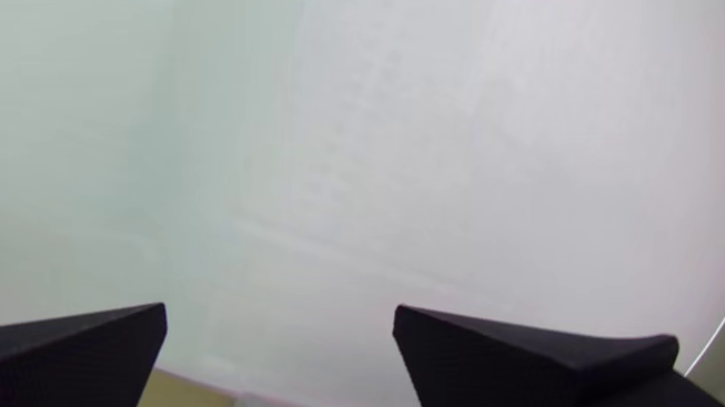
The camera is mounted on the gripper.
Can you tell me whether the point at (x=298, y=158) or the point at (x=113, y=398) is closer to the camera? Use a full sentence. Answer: Depth-wise, of the point at (x=298, y=158) and the point at (x=113, y=398), the nearer is the point at (x=113, y=398).
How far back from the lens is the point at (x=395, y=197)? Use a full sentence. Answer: The point at (x=395, y=197) is at a depth of 38.6 centimetres.
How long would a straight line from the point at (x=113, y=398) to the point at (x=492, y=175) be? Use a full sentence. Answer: Between the point at (x=113, y=398) and the point at (x=492, y=175), the distance is 38.7 centimetres.
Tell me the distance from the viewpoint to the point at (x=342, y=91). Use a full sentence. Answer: The point at (x=342, y=91) has a depth from the camera of 33.9 centimetres.
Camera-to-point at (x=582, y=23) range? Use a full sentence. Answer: The range from the camera to the point at (x=582, y=23) is 34.0 centimetres.
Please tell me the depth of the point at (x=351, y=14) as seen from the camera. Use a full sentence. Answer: The range from the camera to the point at (x=351, y=14) is 31.4 centimetres.
